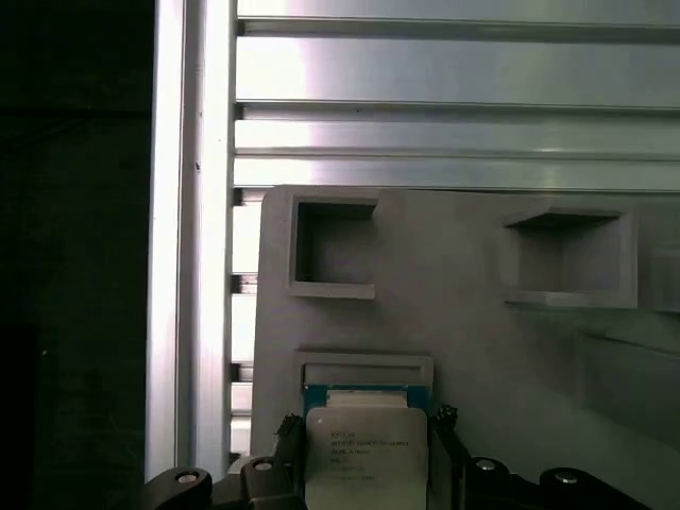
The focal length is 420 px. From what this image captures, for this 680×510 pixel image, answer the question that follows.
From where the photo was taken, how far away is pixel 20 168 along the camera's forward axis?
3.349 feet

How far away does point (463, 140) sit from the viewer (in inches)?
7.72

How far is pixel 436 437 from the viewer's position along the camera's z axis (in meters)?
0.141

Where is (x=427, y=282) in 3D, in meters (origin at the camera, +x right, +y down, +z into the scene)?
(0.039, 0.009, 0.187)

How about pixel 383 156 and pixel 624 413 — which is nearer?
pixel 624 413

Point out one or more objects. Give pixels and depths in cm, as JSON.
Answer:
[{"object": "grey fixture", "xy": [478, 339], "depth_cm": 18.6}, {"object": "cpu", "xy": [366, 452], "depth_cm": 14.5}]

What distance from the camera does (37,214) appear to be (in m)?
1.017

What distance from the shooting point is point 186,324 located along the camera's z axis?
7.56 inches

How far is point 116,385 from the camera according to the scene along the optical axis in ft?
3.273

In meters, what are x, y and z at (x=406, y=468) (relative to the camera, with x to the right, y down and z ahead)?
(0.024, 0.072, 0.146)

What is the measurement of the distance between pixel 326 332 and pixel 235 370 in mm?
46

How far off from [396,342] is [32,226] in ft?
3.744

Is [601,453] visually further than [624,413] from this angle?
Yes

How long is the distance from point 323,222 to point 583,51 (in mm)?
148

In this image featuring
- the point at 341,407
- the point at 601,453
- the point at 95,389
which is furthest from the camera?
the point at 95,389

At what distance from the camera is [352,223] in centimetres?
18.8

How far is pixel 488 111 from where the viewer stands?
19.7cm
